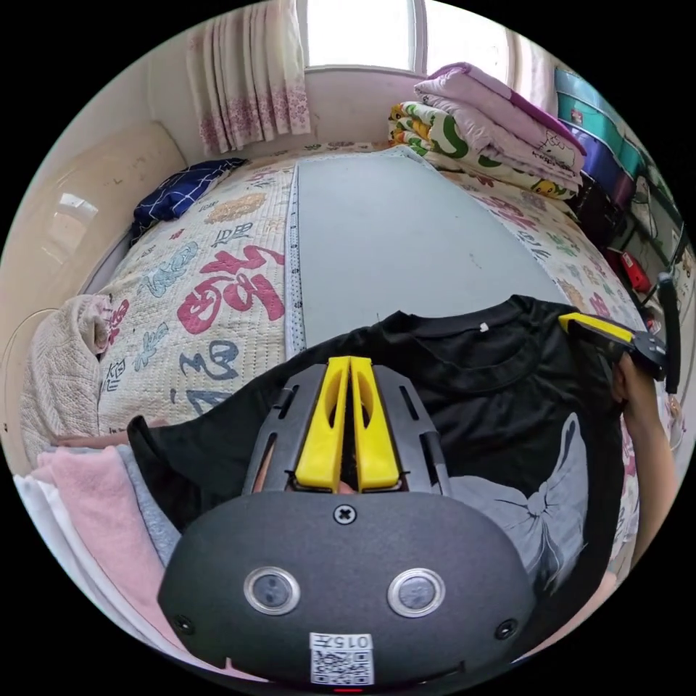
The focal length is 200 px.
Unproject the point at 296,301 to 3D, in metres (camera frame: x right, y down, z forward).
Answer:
(-0.091, -0.091, 0.334)

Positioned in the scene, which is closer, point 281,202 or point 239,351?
point 239,351

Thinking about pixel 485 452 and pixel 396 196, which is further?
pixel 396 196

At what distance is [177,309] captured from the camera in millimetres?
350

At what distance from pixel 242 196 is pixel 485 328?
963 millimetres

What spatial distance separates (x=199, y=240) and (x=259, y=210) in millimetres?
219

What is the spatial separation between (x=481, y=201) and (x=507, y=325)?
0.70m

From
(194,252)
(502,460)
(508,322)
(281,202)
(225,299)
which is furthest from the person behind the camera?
(281,202)

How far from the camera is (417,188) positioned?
1.834ft

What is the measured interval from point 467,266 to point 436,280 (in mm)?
104

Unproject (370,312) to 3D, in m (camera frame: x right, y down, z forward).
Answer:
(0.034, -0.067, 0.310)

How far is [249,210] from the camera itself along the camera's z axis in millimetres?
534

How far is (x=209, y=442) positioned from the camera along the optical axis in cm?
24.7

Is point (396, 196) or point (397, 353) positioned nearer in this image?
point (397, 353)

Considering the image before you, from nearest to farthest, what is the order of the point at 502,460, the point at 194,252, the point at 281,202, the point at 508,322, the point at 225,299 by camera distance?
the point at 502,460, the point at 508,322, the point at 225,299, the point at 194,252, the point at 281,202

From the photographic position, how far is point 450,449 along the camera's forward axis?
0.22 metres

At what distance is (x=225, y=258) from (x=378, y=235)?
0.37 m

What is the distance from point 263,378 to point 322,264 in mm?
236

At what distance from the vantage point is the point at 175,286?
384 millimetres

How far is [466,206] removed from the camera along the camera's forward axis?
19.99 inches

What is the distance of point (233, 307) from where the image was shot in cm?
34.4

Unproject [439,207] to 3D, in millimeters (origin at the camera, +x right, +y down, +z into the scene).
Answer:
(275, -447, 485)

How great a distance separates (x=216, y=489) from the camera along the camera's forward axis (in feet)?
0.69
